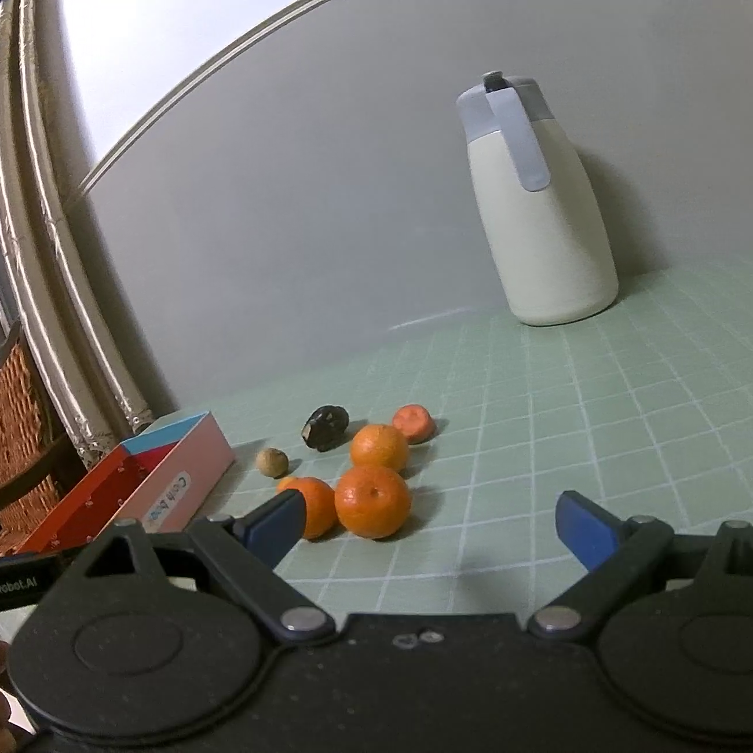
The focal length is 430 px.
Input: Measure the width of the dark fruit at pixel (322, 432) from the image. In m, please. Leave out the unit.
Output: 0.033
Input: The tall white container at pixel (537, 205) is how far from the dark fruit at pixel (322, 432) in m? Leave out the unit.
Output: 0.289
